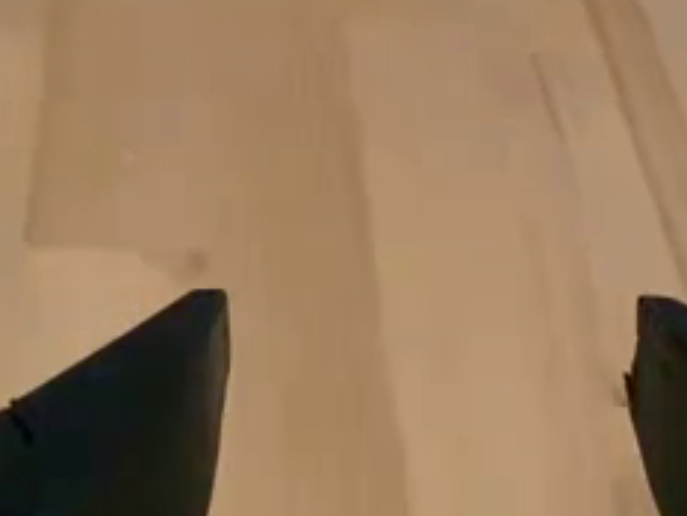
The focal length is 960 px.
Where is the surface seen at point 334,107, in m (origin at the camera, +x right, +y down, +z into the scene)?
(-0.003, -0.047, 0.297)

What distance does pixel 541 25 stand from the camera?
338mm

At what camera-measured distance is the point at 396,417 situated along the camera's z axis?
0.25m

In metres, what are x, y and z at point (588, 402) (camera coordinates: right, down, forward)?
(0.066, 0.038, 0.261)

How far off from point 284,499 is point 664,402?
14.8cm

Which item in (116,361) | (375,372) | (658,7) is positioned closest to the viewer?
(116,361)

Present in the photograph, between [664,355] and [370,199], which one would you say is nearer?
[664,355]

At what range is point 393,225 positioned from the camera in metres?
0.28

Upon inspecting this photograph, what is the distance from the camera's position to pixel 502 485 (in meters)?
0.24

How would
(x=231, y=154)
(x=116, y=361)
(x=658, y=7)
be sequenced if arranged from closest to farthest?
(x=116, y=361), (x=231, y=154), (x=658, y=7)

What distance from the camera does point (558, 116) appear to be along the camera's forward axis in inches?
12.44

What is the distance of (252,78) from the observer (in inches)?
11.68

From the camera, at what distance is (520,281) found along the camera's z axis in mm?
278

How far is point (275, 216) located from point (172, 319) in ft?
0.58

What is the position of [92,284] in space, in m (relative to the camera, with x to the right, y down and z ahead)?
(-0.065, 0.007, 0.249)

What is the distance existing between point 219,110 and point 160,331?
0.20 metres

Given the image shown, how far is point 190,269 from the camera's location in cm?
25.7

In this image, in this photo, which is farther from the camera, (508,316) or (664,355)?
(508,316)

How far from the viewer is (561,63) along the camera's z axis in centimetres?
33.0

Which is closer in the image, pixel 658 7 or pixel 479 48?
pixel 479 48

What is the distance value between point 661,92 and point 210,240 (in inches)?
6.80

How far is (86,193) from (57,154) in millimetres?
16
